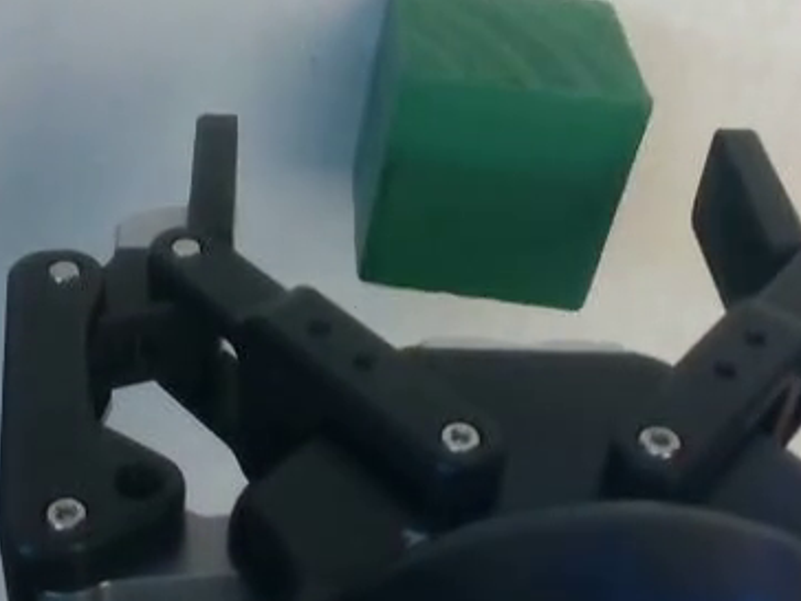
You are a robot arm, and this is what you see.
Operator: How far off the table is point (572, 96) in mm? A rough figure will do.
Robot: 47
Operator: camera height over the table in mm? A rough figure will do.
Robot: 280
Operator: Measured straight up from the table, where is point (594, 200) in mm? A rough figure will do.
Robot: 49
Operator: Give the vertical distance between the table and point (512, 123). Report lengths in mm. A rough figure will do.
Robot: 49
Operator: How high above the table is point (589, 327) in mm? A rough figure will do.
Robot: 0
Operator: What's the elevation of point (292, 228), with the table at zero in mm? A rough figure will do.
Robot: 0
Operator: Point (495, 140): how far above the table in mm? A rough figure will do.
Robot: 49
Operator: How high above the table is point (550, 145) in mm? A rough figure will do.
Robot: 49
